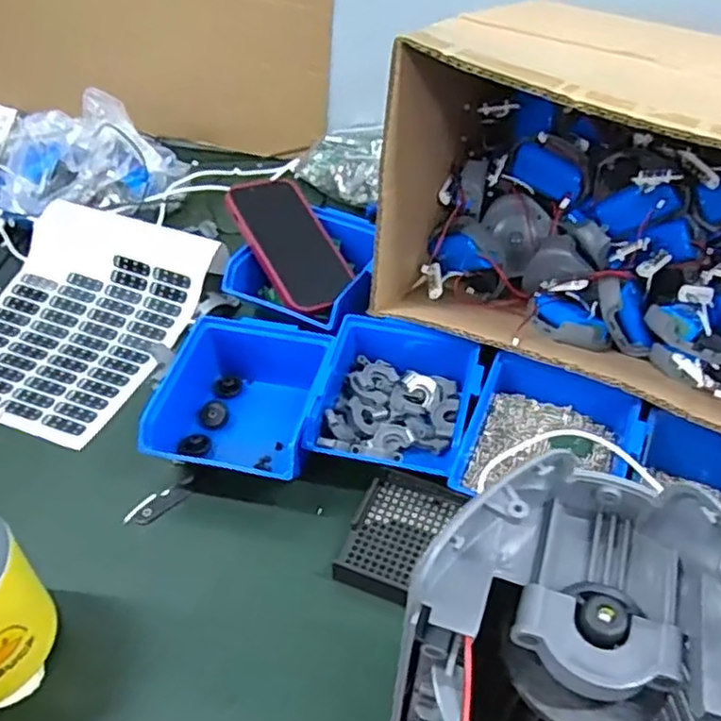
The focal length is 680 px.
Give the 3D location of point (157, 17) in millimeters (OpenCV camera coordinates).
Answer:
(-233, -395, 826)

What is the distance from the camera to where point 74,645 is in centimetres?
45.3

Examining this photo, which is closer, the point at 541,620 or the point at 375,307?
the point at 541,620

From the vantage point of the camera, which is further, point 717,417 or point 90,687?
point 717,417

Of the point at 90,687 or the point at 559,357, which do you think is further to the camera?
the point at 559,357

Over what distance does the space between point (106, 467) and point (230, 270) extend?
8.25 inches

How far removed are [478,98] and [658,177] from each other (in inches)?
6.83

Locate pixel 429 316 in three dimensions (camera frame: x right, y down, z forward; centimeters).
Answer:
(5.8, -3.6, 57.0)

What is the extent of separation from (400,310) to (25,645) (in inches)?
14.09

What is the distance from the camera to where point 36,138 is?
0.76 metres

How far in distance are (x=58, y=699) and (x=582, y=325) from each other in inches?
18.11

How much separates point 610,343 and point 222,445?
0.34 metres

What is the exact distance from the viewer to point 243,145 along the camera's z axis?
908 mm

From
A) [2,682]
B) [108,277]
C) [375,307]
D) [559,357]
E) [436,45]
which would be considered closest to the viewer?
[2,682]

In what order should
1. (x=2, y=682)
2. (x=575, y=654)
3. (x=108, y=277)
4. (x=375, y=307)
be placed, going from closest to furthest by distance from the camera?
1. (x=575, y=654)
2. (x=2, y=682)
3. (x=375, y=307)
4. (x=108, y=277)

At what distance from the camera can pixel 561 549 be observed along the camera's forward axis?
0.593 ft

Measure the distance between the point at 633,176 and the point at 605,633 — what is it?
0.49 meters

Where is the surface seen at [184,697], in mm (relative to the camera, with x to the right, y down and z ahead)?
(-112, 216, 433)

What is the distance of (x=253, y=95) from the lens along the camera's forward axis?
0.88 m

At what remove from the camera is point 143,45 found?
33.26 inches

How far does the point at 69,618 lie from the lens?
46.3 cm

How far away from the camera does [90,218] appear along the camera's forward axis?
2.410 ft

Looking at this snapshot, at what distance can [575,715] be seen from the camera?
16.1cm
